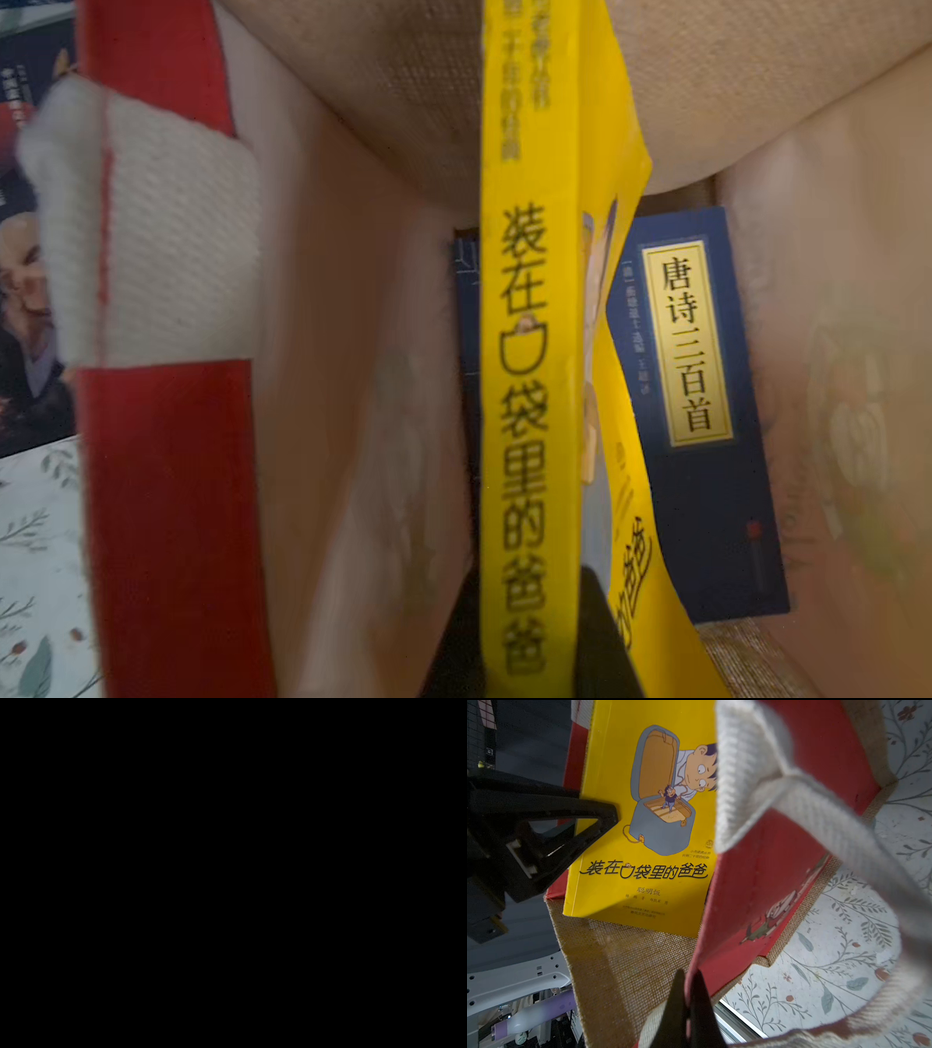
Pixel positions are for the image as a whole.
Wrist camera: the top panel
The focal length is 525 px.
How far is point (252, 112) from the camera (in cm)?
9.0
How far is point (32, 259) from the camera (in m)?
0.286
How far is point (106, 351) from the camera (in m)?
0.067
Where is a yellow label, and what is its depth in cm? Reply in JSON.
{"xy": [692, 398], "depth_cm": 21.8}
